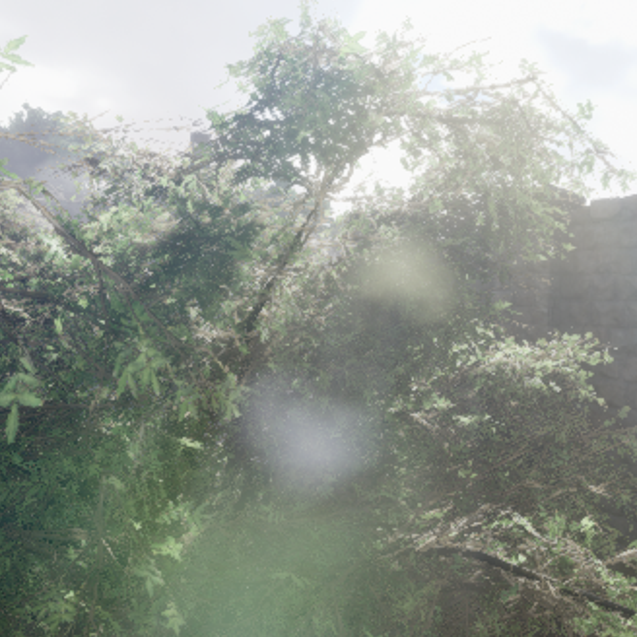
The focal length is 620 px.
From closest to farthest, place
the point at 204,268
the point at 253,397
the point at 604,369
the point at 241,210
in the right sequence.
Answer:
the point at 253,397 < the point at 241,210 < the point at 204,268 < the point at 604,369

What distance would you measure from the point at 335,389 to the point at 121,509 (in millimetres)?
3097

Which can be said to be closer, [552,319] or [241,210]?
[241,210]

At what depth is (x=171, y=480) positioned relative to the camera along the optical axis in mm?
5357

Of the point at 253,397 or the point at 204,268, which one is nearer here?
the point at 253,397

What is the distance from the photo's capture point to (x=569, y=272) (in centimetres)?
1165

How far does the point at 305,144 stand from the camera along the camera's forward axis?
323cm

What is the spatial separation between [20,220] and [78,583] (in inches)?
370

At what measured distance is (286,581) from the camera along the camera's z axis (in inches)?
142

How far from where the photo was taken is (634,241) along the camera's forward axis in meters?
10.7

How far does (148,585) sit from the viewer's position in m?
1.88

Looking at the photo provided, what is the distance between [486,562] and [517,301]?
9.07m

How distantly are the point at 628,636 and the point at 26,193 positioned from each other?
3059 millimetres

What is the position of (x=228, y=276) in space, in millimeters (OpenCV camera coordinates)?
(-513, -235, 3665)

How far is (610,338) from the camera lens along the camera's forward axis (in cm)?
1090

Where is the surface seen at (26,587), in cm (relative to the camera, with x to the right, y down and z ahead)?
(-136, 127, 297)

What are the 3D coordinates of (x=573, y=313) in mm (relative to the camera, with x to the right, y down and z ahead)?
(4877, -79, 11512)

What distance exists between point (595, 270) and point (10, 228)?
404 inches

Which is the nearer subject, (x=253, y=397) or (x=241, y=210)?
(x=253, y=397)

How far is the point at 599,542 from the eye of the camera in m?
5.98

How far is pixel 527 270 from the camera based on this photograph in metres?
12.0

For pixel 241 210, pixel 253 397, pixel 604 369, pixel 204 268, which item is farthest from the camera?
pixel 604 369

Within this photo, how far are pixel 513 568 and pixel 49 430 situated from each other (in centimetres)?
270
